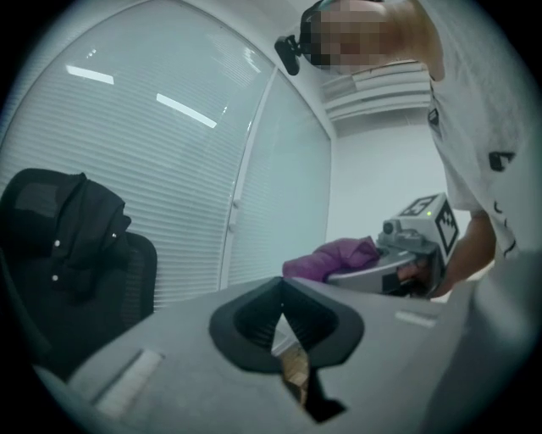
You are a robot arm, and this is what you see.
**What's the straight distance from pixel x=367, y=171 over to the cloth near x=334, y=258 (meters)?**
1.674 m

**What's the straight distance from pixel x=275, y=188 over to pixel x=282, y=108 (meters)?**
0.654 m

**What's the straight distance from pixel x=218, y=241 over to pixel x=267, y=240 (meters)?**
0.293 m

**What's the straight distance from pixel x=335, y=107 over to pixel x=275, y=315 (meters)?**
2.191 m

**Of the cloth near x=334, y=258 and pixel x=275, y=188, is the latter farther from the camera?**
yes

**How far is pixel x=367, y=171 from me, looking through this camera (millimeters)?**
1304 mm

